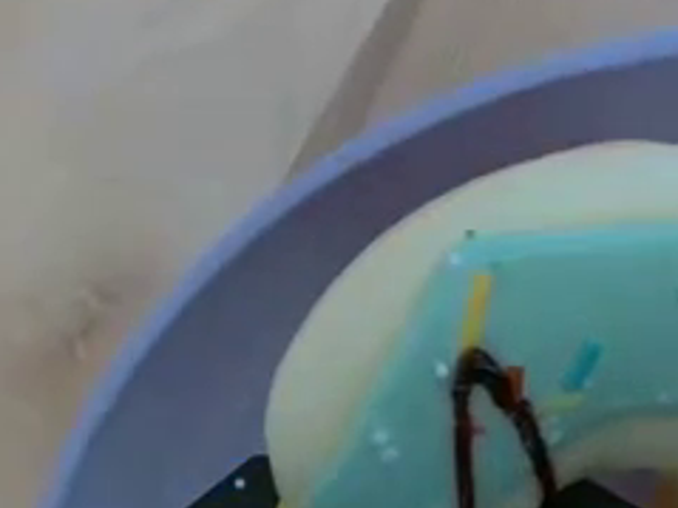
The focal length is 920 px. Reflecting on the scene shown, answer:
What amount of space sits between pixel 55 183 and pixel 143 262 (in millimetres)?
19

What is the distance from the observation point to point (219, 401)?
0.117 metres

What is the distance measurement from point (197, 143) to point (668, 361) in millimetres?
81

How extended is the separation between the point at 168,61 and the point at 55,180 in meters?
0.025

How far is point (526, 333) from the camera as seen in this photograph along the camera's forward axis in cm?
8.5

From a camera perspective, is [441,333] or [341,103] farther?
[341,103]

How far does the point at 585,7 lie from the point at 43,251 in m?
0.089

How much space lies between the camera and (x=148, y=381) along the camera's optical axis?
11.6 centimetres

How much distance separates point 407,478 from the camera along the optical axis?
8.6 cm

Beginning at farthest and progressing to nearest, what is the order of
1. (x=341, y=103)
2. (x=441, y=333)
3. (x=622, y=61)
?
(x=341, y=103), (x=622, y=61), (x=441, y=333)

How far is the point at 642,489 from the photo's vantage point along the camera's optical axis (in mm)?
89

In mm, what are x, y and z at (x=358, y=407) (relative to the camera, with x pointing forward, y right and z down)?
(87, 2, 15)

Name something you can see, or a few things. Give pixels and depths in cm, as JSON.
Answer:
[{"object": "lilac plate", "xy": [174, 393], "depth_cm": 11.6}, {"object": "large blue-iced donut", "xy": [656, 361], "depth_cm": 8.5}]

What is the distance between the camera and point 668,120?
0.112 metres

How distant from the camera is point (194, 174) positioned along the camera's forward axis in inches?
5.57

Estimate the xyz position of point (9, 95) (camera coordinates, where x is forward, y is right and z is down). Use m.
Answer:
(0.144, -0.051, -0.024)

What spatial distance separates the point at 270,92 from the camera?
0.461 feet

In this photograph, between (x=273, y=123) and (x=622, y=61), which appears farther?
(x=273, y=123)
